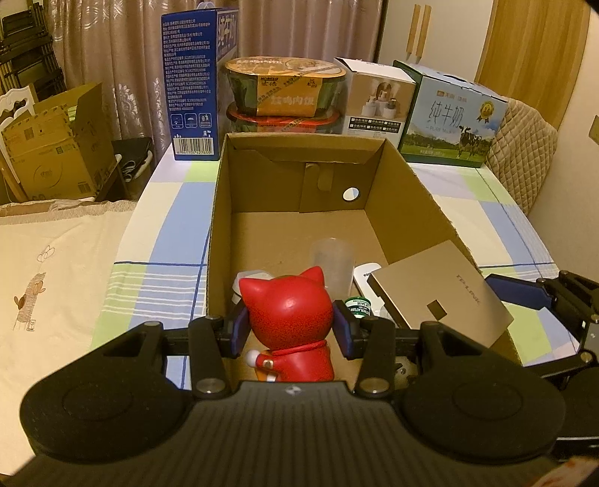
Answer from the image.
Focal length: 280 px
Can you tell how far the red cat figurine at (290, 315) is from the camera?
The distance between the lens and the red cat figurine at (290, 315) is 128 millimeters.
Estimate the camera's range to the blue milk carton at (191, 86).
The camera is separated from the blue milk carton at (191, 86) by 386 millimeters.
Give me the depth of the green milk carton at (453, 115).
The z-distance from the camera to the green milk carton at (453, 115) is 479 millimeters.
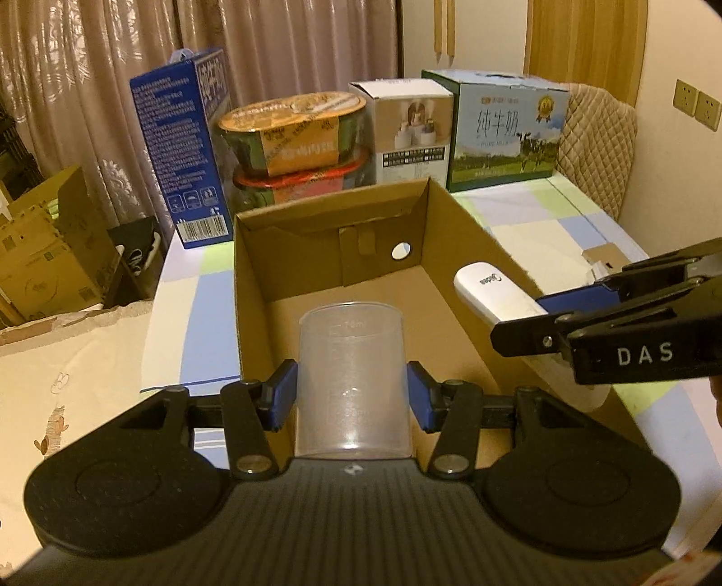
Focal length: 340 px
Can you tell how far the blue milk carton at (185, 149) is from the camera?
The distance between the lens and the blue milk carton at (185, 149) is 375 millimeters.
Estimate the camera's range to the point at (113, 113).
The camera is separated from the point at (113, 113) by 1045 millimeters.
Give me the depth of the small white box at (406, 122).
The z-distance from the camera to the small white box at (406, 122) is 456 millimeters.
